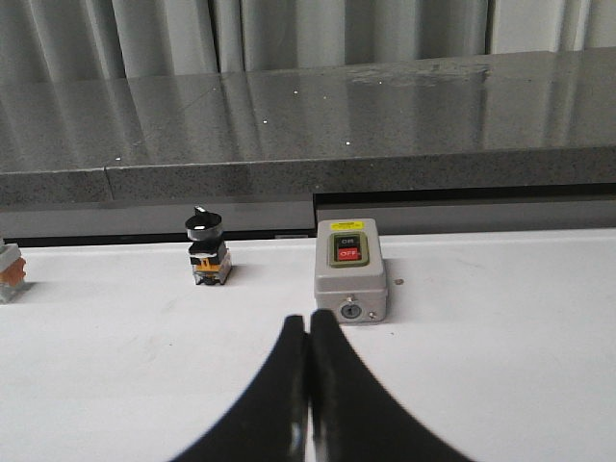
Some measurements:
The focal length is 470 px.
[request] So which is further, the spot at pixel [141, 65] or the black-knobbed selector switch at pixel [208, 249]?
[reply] Comparing the black-knobbed selector switch at pixel [208, 249] and the spot at pixel [141, 65], the more distant object is the spot at pixel [141, 65].
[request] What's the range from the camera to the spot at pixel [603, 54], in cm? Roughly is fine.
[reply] The spot at pixel [603, 54] is at a depth of 91 cm.
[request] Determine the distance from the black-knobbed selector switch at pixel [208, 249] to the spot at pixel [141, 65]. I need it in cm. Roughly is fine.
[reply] The real-world distance between the black-knobbed selector switch at pixel [208, 249] and the spot at pixel [141, 65] is approximately 78 cm.
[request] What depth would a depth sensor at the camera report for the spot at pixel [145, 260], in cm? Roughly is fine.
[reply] The range from the camera to the spot at pixel [145, 260] is 52 cm.
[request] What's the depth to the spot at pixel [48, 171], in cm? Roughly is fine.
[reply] The depth at the spot at pixel [48, 171] is 52 cm.
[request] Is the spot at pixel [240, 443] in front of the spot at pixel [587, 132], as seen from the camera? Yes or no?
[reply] yes
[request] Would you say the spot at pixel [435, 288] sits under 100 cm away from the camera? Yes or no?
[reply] yes
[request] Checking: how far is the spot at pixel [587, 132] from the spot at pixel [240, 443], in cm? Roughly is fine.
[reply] The 3D distance between the spot at pixel [587, 132] and the spot at pixel [240, 443] comes to 54 cm.
